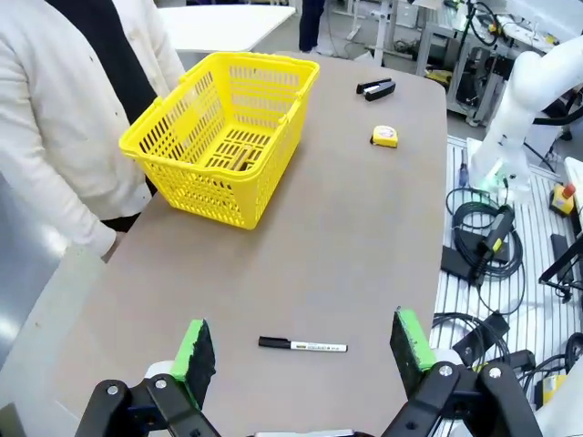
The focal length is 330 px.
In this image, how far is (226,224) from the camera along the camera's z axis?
0.624 metres

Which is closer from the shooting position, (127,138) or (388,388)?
(388,388)

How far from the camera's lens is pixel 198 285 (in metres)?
0.550

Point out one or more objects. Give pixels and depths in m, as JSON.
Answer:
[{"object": "marker", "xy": [302, 346], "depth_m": 0.482}]

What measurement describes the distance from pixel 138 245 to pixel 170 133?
0.227 meters

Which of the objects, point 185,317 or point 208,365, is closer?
point 208,365

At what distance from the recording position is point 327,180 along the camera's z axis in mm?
686

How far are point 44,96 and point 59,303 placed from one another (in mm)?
1430

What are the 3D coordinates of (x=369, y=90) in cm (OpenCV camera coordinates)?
(22.0, -36.6, 84.9)

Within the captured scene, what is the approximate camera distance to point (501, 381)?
0.080 m

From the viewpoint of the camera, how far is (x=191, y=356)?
0.108 meters

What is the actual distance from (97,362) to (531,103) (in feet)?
3.523

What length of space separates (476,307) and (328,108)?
0.622 metres

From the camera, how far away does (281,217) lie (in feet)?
2.075

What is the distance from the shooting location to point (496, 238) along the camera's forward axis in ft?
2.319

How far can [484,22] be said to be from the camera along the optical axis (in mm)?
1797

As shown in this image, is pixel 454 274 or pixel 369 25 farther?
pixel 369 25

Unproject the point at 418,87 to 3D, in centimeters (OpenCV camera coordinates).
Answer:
(40.0, -41.9, 91.7)
